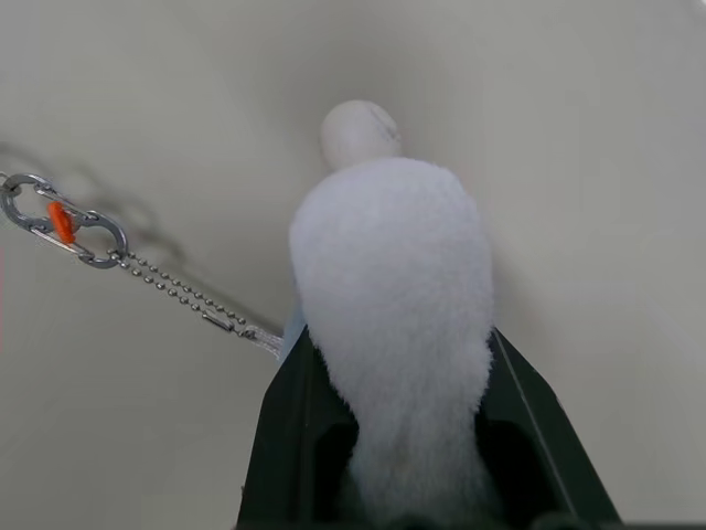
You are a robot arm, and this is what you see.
Tell me the distance between the camera and point (463,462).
[A] 11.6 in [B] 1.1 in [C] 2.4 in [D] 5.3 in
[C] 2.4 in
Let me check the distance from point (388,171) to the small grey-white plush charm at (386,298). [inches]
0.8 in
Along the viewing direction, how far away is the small grey-white plush charm at (386,298)?
[A] 2.5 in [B] 12.7 in [C] 7.4 in [D] 4.3 in
[A] 2.5 in
